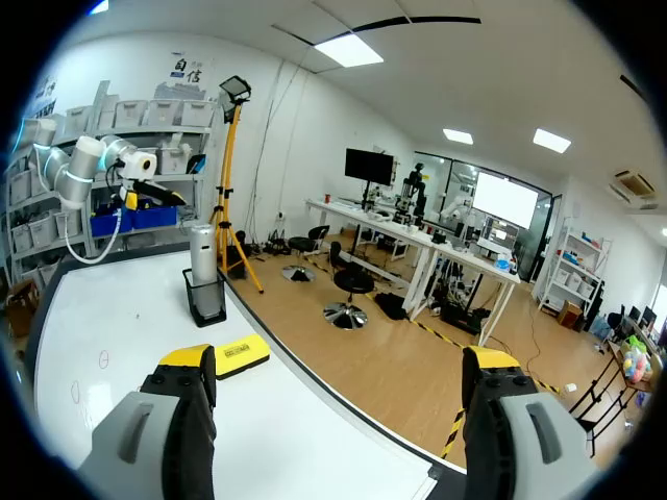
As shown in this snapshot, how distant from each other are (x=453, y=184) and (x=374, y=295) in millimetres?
4331

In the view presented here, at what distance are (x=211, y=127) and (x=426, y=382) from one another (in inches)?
101.47

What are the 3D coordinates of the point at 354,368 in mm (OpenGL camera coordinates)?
(102, -736, -1292)

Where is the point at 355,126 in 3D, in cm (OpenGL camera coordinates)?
(30.2, 232.4, -349.1)

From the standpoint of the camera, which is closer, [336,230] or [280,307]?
[280,307]

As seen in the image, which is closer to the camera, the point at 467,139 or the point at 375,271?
the point at 375,271

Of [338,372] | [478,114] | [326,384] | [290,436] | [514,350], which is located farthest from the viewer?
[478,114]

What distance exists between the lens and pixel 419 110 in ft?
10.480

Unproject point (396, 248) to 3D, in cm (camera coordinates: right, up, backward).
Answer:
(89.2, 10.1, -334.3)

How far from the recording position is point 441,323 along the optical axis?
1.932 metres

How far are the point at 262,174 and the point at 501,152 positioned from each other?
473.0cm

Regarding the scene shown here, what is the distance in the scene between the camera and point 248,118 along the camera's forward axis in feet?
6.917

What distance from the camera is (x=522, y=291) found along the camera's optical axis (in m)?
3.352

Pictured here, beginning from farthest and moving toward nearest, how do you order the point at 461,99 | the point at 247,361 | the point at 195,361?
the point at 461,99
the point at 247,361
the point at 195,361

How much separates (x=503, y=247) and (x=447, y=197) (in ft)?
13.149

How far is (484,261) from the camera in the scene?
5.016ft

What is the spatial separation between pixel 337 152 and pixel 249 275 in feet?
8.076

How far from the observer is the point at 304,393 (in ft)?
0.961

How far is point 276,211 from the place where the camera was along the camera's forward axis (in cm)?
293.0

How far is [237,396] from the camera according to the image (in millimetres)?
252

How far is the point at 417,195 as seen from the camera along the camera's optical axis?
13.073 ft

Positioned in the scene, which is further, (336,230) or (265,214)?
(336,230)

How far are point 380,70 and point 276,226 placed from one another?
2698mm
